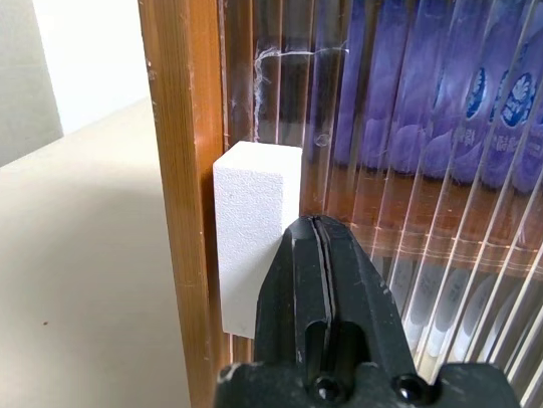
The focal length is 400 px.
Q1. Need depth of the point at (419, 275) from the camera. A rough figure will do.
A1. 12 centimetres

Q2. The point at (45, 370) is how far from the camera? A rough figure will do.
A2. 22 centimetres

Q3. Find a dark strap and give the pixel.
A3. I don't see any dark strap in this image.

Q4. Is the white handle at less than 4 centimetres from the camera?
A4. no

